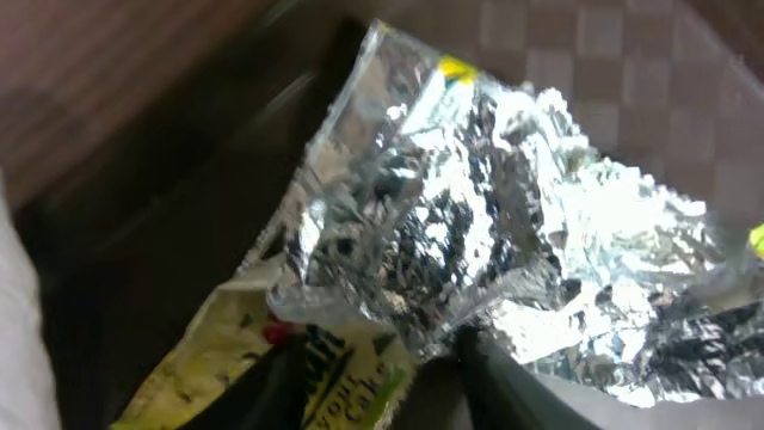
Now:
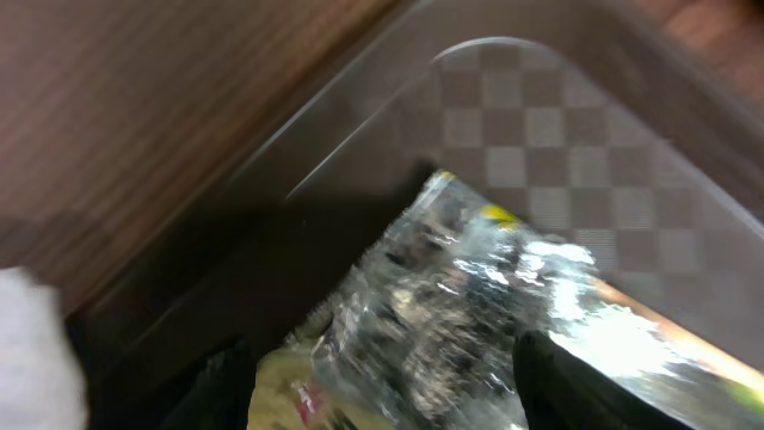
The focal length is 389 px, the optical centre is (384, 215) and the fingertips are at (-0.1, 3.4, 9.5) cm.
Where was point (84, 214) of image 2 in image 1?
[48, 95]
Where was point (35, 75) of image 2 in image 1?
out of view
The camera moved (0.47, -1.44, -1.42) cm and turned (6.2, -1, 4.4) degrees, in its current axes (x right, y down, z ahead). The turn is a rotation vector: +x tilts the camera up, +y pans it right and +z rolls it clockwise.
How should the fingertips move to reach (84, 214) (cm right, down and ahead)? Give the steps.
Same point in image 1: (48, 95)
Lens distortion: small
Without the rotation = (48, 95) rotated by (-6.2, 1, -4.4) degrees = (61, 166)
Disparity in y = 166 − 214 = -48 px
Pixels from centre = 166 − 215 = -49 px
Depth = (focal length × move down − pixels from centre × move ahead) ÷ disparity = (389 × (-1.44) − (-49) × (-1.42)) ÷ (-48) = (-560.16 − 69.58) ÷ (-48) = -629.74 ÷ (-48) = 13.1 cm
Right of the camera ≈ -10.3 cm
Down from the camera ≈ 0.0 cm
From the fingertips = (right, down, depth) − fingertips = (-10.3, 0.0, 13.1) − (-0.1, 3.4, 9.5) = (-10.2, -3.4, 3.6) cm
Is that point where the fingertips would close? no
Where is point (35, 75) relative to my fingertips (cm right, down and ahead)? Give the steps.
Same point in image 1: out of view, so can't triangulate
Depth by eye ≈ 13.2 cm
Right of the camera ≈ -12.0 cm
Down from the camera ≈ -4.8 cm
From the fingertips = (right, down, depth) − fingertips = (-12.0, -4.8, 13.2) − (-0.1, 3.4, 9.5) = (-11.9, -8.2, 3.7) cm
Is that point where the fingertips would close? no
